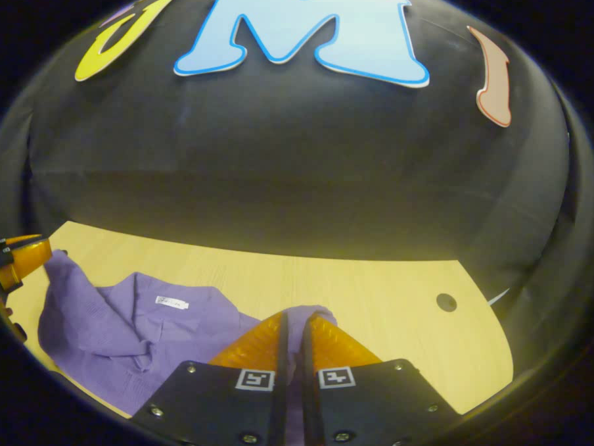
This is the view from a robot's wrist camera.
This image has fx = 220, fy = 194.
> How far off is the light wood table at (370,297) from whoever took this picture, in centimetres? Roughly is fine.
31 centimetres.
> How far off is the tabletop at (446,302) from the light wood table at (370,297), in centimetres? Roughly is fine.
16 centimetres.
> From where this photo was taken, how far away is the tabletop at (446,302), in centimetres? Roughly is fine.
30 centimetres.
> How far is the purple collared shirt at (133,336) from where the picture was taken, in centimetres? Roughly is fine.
18 centimetres.
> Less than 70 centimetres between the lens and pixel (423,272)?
Yes.
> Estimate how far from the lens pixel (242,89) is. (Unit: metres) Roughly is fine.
0.22 metres.
